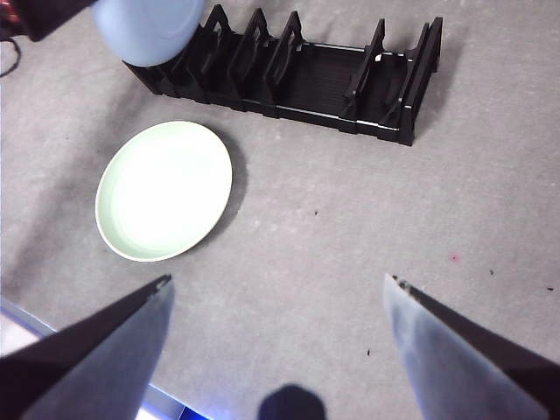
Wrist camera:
Is the closest approach of the TCP's axis to the black plate rack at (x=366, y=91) within 2 inches? Answer in JSON.
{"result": false}
How far does the hand need to go straight ahead to be even with the black plate rack? I need it in inches. Answer in JSON.
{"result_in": 16.1}
